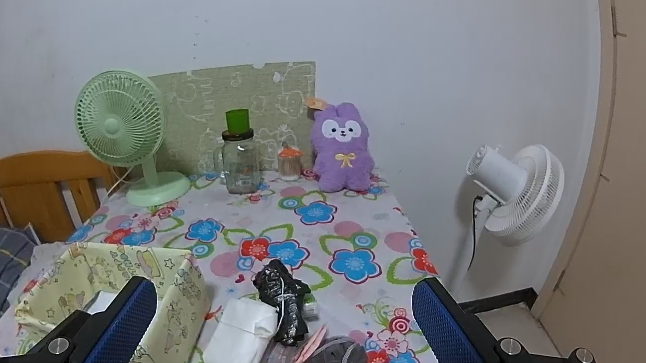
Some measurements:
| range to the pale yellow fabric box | 38cm. |
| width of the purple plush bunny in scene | 12cm. |
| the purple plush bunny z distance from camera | 69cm. |
